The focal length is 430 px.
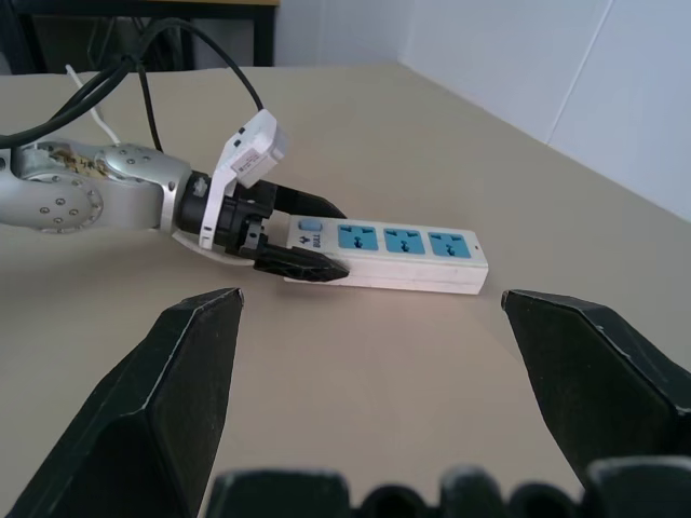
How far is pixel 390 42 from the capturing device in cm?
91.3

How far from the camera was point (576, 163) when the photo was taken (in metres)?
0.67

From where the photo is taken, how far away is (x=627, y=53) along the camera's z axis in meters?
0.55

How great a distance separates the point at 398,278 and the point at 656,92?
1.453 feet

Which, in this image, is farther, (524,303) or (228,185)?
(228,185)

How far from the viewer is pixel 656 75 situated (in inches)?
20.65

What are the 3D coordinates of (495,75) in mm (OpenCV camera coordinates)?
(261, -311, 718)

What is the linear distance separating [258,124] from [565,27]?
0.54m

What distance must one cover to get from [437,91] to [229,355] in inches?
33.76

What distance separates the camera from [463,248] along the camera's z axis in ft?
1.24

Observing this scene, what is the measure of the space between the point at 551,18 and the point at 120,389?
75.2cm

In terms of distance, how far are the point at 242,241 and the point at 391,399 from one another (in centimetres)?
15.8

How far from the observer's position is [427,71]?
33.23 inches

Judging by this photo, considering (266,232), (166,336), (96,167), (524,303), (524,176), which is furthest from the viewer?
(524,176)

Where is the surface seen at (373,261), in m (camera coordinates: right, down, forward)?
(0.027, 0.003, 0.357)

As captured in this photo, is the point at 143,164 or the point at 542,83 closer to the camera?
the point at 143,164

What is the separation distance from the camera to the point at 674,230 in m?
0.54

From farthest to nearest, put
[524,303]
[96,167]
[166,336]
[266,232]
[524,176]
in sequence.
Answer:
1. [524,176]
2. [266,232]
3. [96,167]
4. [524,303]
5. [166,336]

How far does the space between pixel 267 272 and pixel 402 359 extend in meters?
0.12

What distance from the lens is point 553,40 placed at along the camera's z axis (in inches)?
24.56

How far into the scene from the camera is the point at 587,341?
0.237 ft

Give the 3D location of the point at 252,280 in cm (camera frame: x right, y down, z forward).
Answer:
(-7.5, 1.8, 36.0)

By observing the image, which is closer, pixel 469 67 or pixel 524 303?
pixel 524 303
